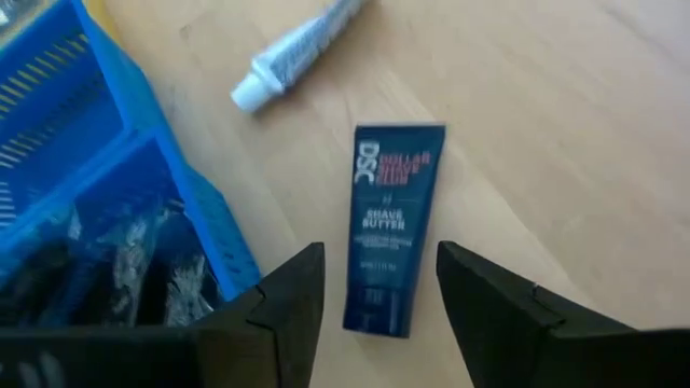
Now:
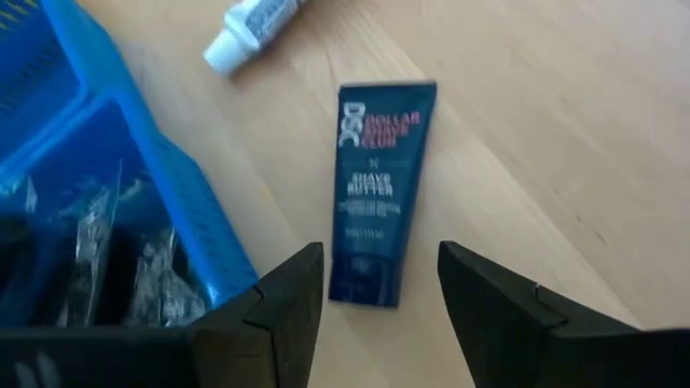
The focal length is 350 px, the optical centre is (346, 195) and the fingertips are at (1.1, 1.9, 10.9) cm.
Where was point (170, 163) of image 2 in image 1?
[200, 195]
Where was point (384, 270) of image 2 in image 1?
[395, 299]
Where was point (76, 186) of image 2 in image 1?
[114, 215]
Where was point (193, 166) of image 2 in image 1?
[219, 198]
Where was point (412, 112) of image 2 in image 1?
[423, 152]
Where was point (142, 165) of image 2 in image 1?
[177, 197]
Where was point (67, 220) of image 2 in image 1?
[105, 247]
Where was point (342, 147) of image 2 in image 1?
[357, 183]
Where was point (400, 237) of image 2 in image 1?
[411, 269]
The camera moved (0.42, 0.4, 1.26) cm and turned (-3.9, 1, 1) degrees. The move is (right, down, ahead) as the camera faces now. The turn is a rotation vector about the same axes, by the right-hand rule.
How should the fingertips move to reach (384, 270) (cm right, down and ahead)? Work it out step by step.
Match in image 1: (395, 299)
Lens distortion: small
Without the rotation = (395, 299) rotated by (3.9, -1, -1) degrees = (390, 273)
Shift in x = 390 - 384 = 6 px, too small to triangulate
Depth by eye: about 12.6 cm
Right of the camera = (x - centre x) * depth / focal length = (384 - 346) * 12.6 / 350 = 1.4 cm
Down from the camera = (y - centre y) * depth / focal length = (270 - 195) * 12.6 / 350 = 2.7 cm
From the fingertips = (right, down, depth) - fingertips = (1.4, 2.7, 12.6) - (1.1, 1.9, 10.9) = (0.3, 0.8, 1.7) cm
Between the fingers? maybe
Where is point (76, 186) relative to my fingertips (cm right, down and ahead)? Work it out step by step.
Match in image 1: (114, 215)
Lens distortion: small
Without the rotation = (114, 215) rotated by (3.9, -1, -1) degrees = (106, 195)
Shift in x = 106 - 76 = 30 px
Pixels from centre = 106 - 346 = -240 px
Depth = (focal length * move right - pixels from centre * move ahead) / shift = (350 * 0.42 - (-240) * 1.26) / 30 = (147 - (-302.4)) / 30 = 449.4 / 30 = 15.0 cm
Right of the camera: about -11.8 cm
Down from the camera: about -0.4 cm
From the fingertips = (right, down, depth) - fingertips = (-11.8, -0.4, 15.0) - (1.1, 1.9, 10.9) = (-12.9, -2.3, 4.1) cm
Between the fingers? no
